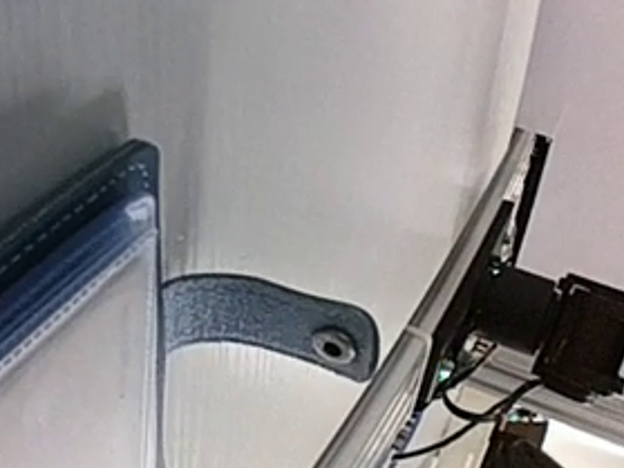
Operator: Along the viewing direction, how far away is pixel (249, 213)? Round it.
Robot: 7 inches.
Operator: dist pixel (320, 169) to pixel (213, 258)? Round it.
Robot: 2 inches.
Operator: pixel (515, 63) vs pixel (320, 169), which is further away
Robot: Pixel (515, 63).
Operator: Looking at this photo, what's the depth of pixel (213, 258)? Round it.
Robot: 7 inches.
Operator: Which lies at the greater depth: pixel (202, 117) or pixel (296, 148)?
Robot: Pixel (296, 148).
